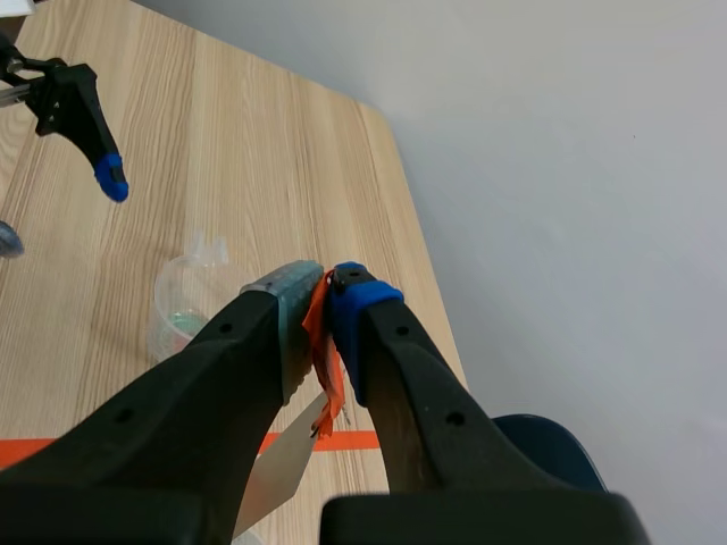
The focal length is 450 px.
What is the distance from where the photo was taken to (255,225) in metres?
0.58

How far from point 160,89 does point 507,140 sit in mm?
621

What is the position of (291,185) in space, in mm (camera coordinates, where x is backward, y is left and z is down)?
(-659, 117, -125)

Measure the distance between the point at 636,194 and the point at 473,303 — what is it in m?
0.45

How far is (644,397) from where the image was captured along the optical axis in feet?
3.73

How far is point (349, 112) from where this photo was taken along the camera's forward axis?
862 mm

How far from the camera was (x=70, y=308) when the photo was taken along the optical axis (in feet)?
1.32

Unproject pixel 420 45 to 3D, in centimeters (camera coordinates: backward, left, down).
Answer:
(-82.8, -9.4, -42.0)

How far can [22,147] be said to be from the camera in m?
0.46

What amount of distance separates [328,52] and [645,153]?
636mm

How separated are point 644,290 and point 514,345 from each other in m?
0.34

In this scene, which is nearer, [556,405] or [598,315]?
[598,315]

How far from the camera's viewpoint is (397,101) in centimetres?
90.8

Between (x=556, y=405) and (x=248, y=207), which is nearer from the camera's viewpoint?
(x=248, y=207)

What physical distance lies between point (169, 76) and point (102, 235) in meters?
0.30

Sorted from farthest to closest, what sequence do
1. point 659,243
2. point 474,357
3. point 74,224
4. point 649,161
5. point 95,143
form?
point 474,357, point 659,243, point 649,161, point 74,224, point 95,143

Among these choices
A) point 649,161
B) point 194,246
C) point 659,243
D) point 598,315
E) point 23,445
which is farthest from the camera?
point 598,315

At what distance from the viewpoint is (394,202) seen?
2.577ft

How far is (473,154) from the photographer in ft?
3.02

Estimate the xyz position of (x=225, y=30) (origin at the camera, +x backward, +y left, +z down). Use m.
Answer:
(-0.935, 0.308, -0.510)

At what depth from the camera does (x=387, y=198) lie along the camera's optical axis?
781 millimetres

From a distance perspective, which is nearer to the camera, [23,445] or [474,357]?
[23,445]

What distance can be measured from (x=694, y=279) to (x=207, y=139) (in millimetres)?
969
